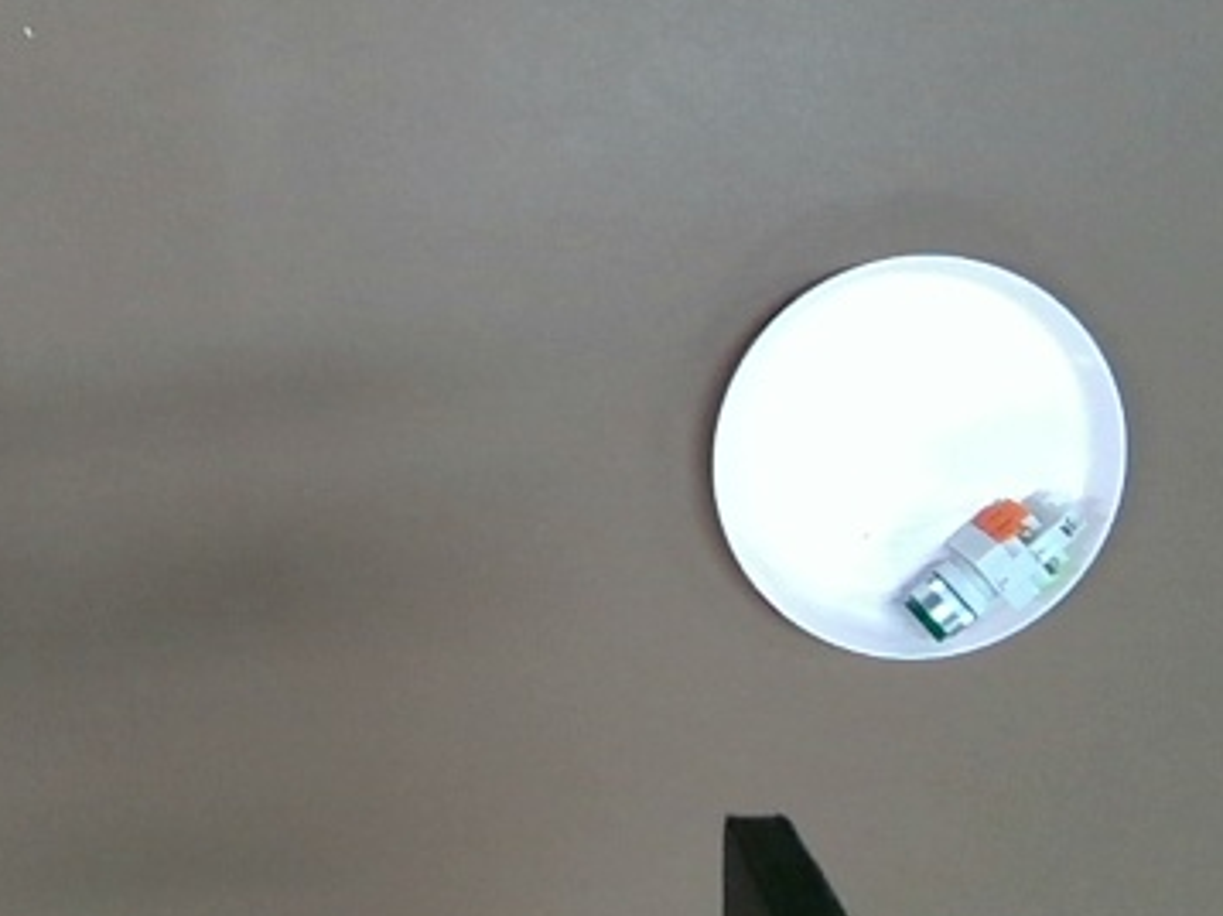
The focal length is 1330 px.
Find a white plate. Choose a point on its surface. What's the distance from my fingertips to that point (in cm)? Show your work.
Where the fingertips would meet: pixel (334, 845), depth ≈ 16.4 cm
White plate: pixel (927, 391), depth ≈ 60.1 cm
Forward = object depth − fingertip depth = 60.1 − 16.4 = 43.7 cm
Right of the fingertips ≈ 24.1 cm
Down from the fingertips ≈ -4.7 cm
Straight-line distance = √(forward² + right² + down²) = √(43.7² + 24.1² + (-4.7)²) = 50.1 cm
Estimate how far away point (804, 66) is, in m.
0.588
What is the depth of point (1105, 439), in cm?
59.8
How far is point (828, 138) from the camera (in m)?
0.591
